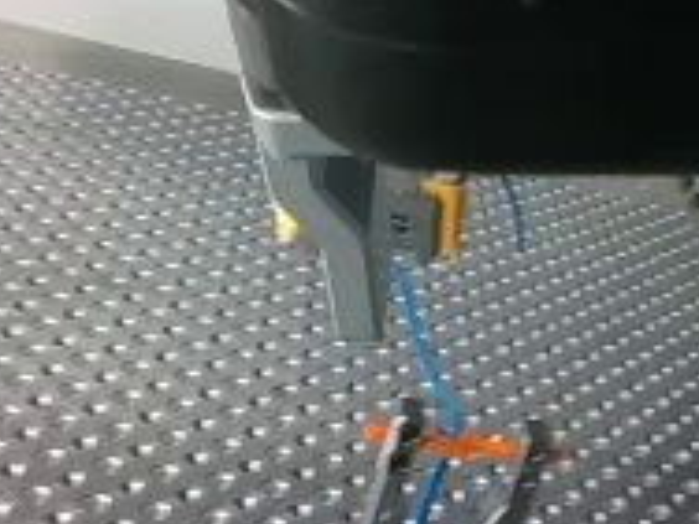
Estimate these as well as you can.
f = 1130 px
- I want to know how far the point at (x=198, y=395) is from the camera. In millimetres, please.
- 471 mm
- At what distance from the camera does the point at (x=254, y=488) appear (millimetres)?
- 427 mm
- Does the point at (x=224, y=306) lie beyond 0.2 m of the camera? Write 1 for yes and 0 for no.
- 1
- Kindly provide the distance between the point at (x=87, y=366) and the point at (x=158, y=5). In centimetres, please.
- 36.1 cm
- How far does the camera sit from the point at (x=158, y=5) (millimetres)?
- 765 mm
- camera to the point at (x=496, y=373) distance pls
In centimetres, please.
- 52.9 cm
